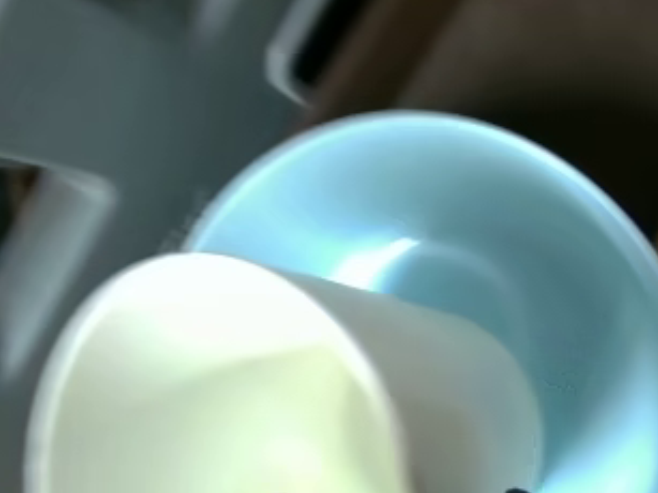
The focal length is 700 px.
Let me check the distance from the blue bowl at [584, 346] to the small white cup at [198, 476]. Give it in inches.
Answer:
roughly 3.5 in
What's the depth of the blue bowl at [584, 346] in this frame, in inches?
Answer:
roughly 6.0 in
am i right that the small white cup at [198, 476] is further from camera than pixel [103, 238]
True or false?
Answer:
false
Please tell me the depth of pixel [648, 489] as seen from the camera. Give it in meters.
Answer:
roughly 0.143 m
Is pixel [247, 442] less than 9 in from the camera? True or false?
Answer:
true
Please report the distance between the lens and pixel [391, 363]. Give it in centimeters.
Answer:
roughly 9.4 cm
